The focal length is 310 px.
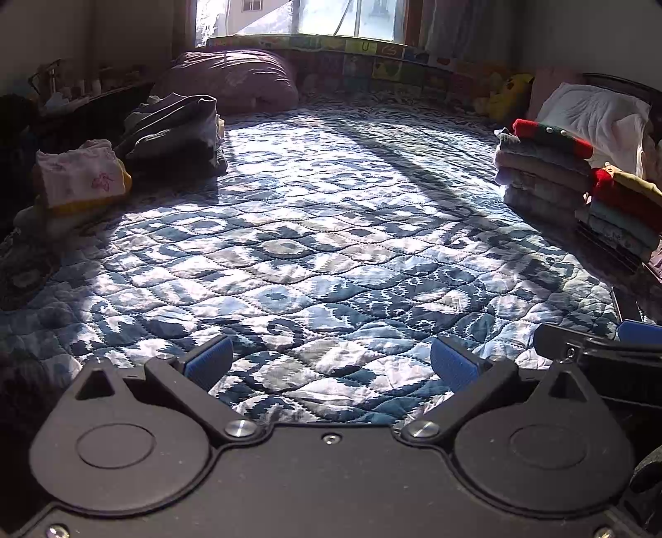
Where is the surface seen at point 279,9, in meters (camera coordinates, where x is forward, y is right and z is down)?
(1.310, -0.309, -1.496)

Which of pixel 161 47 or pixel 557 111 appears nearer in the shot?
pixel 557 111

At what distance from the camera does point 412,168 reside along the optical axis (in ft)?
2.274

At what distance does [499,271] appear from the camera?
1.303ft

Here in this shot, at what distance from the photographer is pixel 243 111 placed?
118.5cm

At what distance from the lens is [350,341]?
0.299 metres

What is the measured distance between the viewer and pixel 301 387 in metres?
0.254

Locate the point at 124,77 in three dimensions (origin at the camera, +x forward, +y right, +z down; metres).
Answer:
(1.309, -1.284, -1.174)

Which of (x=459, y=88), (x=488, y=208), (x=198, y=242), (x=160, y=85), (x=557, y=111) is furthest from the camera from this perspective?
(x=459, y=88)

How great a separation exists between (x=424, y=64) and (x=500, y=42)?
58.5 centimetres

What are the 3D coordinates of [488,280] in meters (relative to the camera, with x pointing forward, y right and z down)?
(0.381, 0.211, 0.018)

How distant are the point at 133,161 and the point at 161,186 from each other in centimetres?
8.6

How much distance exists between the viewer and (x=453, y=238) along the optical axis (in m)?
0.461

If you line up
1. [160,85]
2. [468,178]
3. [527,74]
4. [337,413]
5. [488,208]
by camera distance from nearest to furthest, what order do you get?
[337,413] < [488,208] < [468,178] < [160,85] < [527,74]

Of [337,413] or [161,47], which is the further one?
[161,47]

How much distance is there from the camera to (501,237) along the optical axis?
1.563ft

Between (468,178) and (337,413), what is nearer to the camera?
(337,413)

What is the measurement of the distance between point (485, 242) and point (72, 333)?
0.595 m

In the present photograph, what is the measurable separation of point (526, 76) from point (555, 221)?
1414 mm

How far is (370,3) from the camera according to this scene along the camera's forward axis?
4.352 feet

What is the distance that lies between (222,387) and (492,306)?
31.7cm

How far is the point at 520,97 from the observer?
4.402 ft

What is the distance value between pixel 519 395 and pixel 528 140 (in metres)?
0.647
